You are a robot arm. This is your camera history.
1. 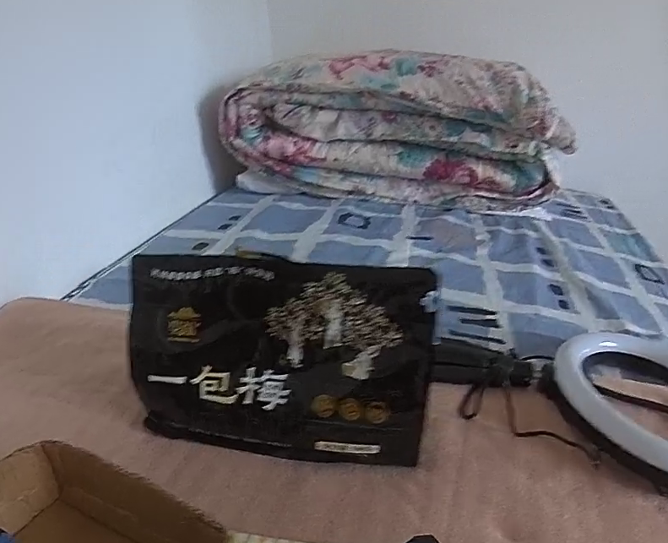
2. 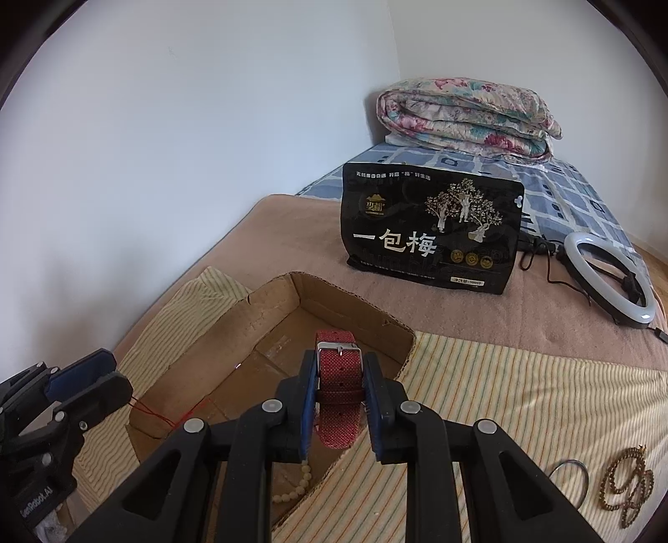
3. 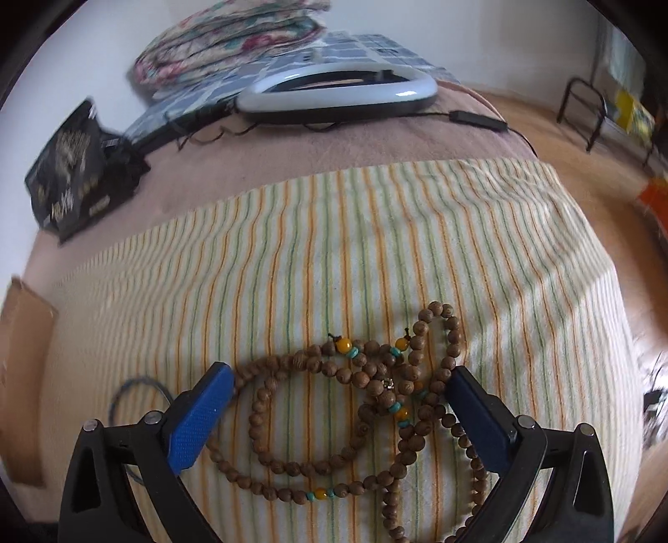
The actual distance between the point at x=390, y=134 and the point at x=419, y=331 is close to 18 centimetres.
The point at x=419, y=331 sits 11 centimetres from the camera.
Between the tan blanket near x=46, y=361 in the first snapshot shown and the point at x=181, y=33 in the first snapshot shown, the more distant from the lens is the point at x=181, y=33 in the first snapshot shown.
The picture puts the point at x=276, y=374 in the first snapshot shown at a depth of 38 centimetres.
